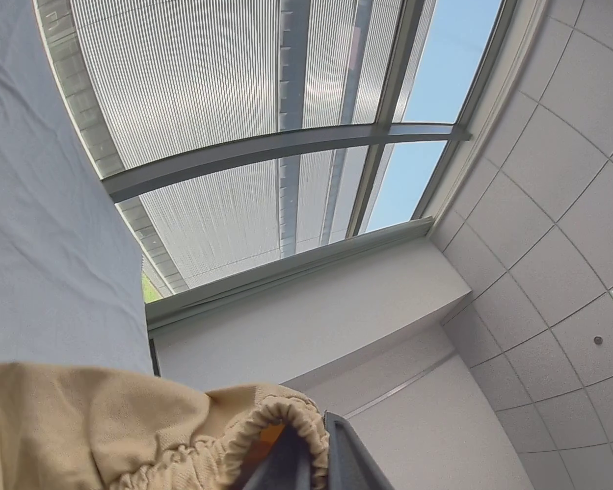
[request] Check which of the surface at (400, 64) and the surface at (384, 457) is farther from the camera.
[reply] The surface at (384, 457)
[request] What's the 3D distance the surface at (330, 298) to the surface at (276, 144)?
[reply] Around 4.1 feet
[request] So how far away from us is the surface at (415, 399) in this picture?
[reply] Around 6.9 feet
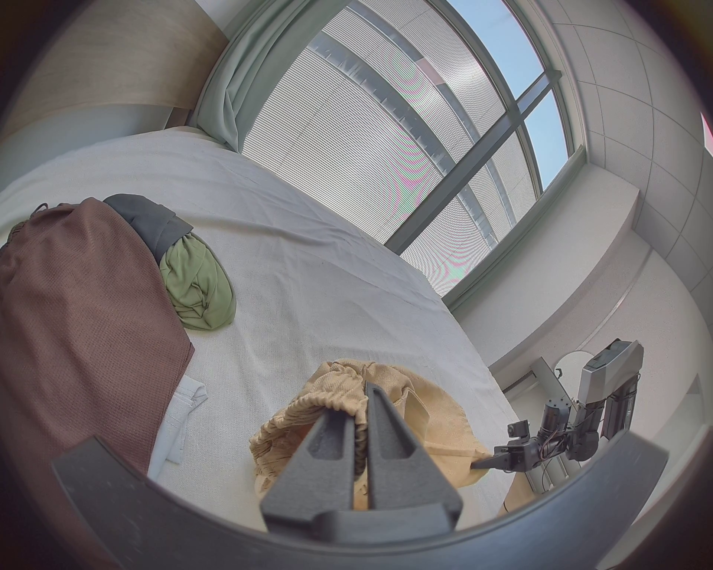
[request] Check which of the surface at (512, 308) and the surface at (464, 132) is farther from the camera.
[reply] The surface at (512, 308)
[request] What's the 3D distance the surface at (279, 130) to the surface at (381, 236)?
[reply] Around 3.4 feet
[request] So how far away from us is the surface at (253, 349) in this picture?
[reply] Around 0.7 feet
